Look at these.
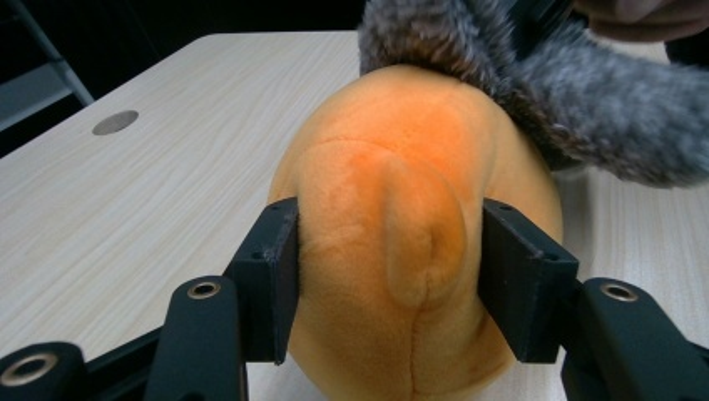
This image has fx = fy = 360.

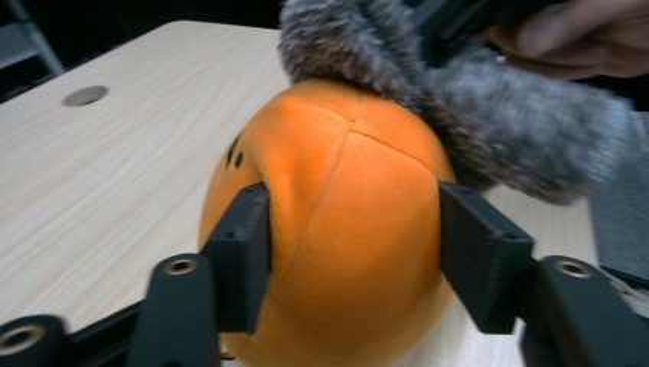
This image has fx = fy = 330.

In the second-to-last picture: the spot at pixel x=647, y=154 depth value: 11 centimeters
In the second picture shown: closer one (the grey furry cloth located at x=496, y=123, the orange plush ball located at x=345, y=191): The orange plush ball
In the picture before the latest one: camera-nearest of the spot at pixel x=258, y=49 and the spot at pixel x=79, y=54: The spot at pixel x=258, y=49
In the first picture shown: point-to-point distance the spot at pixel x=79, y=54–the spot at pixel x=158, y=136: 175 centimeters
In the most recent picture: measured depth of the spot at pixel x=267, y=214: 9 centimeters
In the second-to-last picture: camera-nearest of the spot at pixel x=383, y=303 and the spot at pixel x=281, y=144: The spot at pixel x=383, y=303
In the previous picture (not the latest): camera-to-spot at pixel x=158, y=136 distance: 36 centimeters
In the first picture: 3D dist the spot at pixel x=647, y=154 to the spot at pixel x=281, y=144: 26 centimeters
